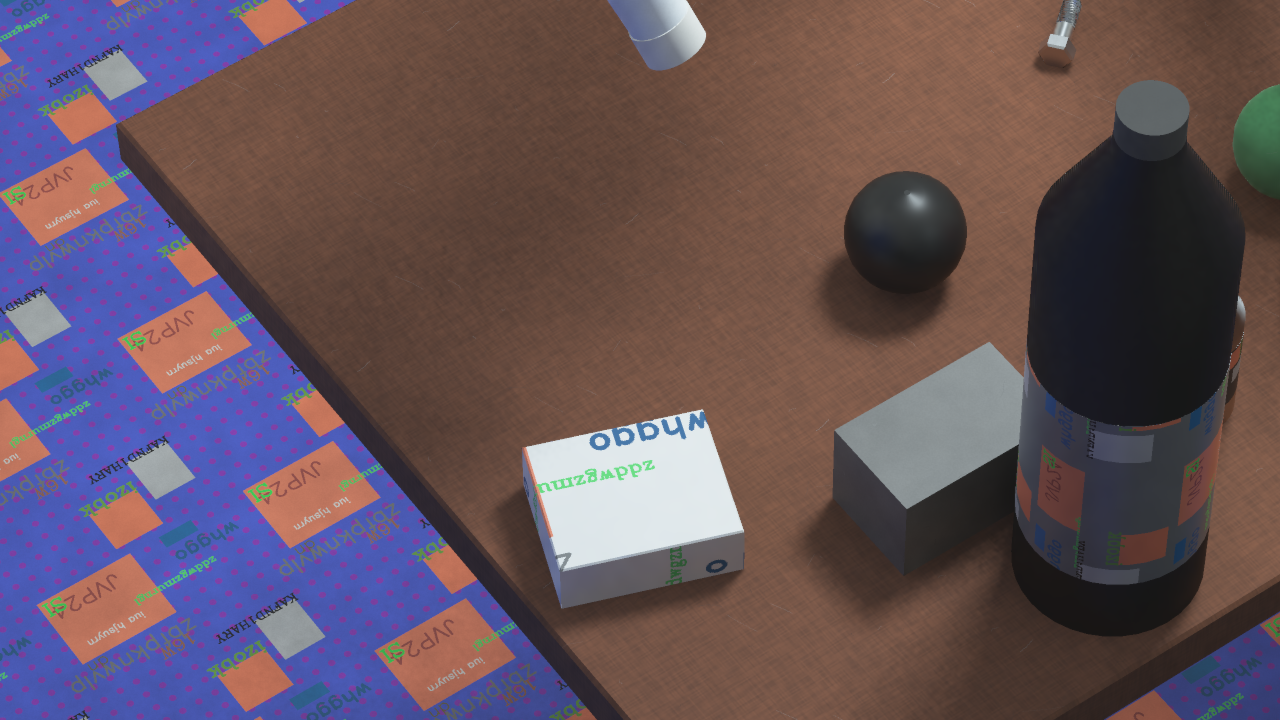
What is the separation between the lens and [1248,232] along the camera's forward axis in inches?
95.27

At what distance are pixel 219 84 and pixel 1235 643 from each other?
0.973 metres

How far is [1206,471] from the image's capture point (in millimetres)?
2208

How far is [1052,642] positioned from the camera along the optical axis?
7.457 ft

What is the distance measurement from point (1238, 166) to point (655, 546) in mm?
361

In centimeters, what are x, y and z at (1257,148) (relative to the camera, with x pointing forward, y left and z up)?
(239.7, -29.3, 10.0)

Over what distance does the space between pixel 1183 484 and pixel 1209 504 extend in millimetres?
47

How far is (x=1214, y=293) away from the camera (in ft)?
6.888

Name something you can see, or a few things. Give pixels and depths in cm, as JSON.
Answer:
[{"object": "bottle", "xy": [1126, 374], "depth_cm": 212.5}, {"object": "block", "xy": [933, 459], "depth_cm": 227.4}]

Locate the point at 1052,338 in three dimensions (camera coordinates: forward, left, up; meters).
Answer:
(2.136, -0.174, 0.009)

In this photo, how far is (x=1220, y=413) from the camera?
7.176 ft

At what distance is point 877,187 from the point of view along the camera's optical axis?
7.775 ft

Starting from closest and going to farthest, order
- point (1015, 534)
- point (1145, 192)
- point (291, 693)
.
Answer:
point (1145, 192) < point (1015, 534) < point (291, 693)

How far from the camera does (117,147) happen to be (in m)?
3.469

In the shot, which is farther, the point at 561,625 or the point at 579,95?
the point at 579,95

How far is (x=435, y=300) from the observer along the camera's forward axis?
2401 millimetres

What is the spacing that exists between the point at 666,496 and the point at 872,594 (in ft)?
0.339
